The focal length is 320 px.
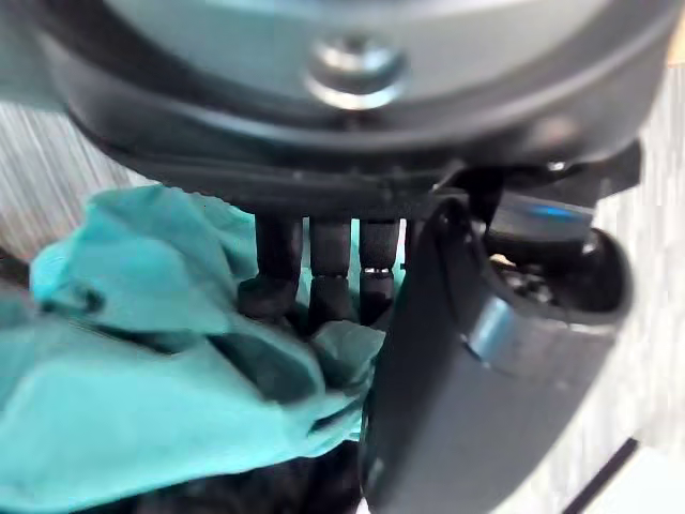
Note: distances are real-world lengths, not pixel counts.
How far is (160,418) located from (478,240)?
91mm

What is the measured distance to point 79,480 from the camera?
0.09m

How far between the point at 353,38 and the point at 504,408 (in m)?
0.06

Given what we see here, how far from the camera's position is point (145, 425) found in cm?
8.5

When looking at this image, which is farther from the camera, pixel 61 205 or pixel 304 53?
pixel 61 205

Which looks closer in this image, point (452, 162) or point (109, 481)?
point (452, 162)

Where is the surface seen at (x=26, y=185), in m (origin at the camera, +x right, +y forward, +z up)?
(-0.514, 0.489, 0.138)

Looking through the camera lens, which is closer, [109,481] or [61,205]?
[109,481]

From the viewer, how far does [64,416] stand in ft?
0.27

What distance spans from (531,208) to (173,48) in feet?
0.18

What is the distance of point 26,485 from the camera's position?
81mm

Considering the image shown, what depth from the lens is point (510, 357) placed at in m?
0.05

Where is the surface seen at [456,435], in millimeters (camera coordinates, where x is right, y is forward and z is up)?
(17, 55, -28)

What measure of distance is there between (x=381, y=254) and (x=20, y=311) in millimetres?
113

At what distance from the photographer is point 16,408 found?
3.10 inches

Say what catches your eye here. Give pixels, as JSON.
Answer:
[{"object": "teal cloth", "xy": [138, 354]}]

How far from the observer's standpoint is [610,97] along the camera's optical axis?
44 mm

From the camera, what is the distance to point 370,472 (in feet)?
0.25
